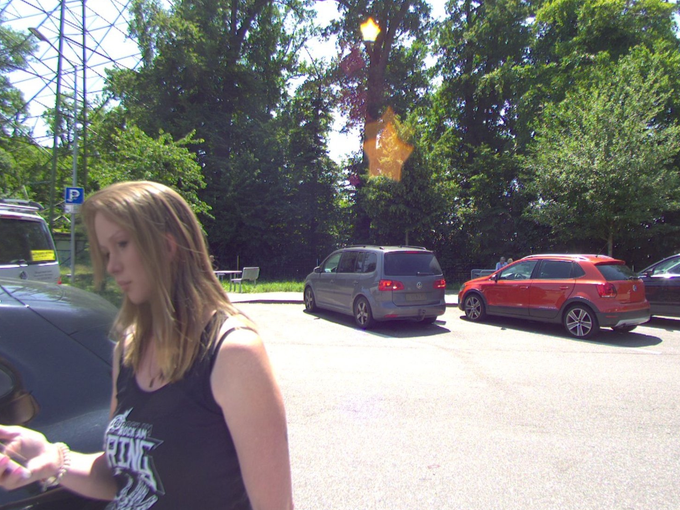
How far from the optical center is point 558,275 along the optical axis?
28.3 feet

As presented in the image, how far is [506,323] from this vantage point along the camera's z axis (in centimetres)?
967

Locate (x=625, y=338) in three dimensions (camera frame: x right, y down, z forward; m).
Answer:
(5.06, 1.41, 8.01)

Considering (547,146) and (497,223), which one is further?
(497,223)

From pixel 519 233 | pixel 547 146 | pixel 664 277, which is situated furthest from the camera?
pixel 519 233

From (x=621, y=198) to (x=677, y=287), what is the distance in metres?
8.24

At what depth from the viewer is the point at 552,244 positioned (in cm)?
2301

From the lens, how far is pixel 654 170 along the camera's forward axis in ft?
56.3

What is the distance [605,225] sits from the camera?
1796 cm

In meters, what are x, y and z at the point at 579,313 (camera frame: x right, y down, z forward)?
(4.33, 1.02, 8.18)

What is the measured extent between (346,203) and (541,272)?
22578mm

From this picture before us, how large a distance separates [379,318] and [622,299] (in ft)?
14.0

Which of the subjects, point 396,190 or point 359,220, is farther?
point 359,220

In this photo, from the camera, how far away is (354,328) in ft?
29.7

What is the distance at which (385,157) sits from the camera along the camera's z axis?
18.5 meters

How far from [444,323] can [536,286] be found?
1.98 metres

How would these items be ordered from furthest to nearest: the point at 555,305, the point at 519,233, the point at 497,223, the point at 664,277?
the point at 497,223, the point at 519,233, the point at 664,277, the point at 555,305

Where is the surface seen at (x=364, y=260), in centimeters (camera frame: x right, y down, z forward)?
(53, 11, 936)

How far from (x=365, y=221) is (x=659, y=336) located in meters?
19.8

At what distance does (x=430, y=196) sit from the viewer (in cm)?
1778

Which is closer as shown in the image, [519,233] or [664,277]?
[664,277]

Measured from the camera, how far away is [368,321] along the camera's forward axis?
9.01m

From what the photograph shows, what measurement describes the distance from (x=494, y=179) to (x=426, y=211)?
859 cm
